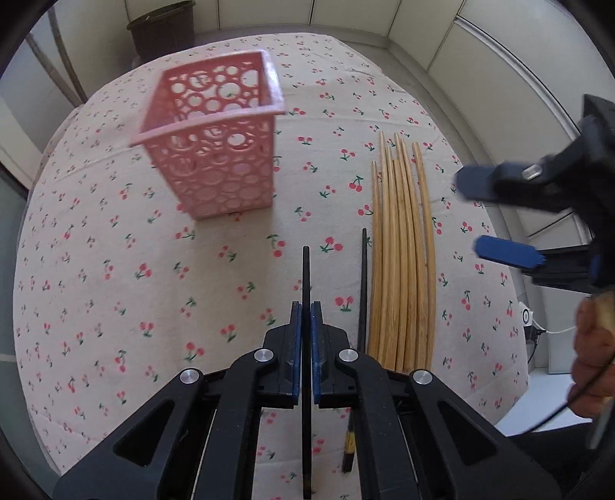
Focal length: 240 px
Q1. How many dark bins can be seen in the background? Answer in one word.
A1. One

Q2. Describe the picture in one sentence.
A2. A robot gripper is above a table covered with a white cherry-patterned cloth, with pink perforated basketware and thin wooden sticks laid out on it, while part of a person's hand shows at the right.

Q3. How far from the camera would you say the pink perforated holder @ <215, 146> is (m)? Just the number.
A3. 0.104

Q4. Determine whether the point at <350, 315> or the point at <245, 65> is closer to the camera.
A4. point at <245, 65>

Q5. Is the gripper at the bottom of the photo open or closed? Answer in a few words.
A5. Closed or nearly closed

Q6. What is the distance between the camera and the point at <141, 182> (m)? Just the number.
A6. 0.178

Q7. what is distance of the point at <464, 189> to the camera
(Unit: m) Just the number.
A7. 0.089

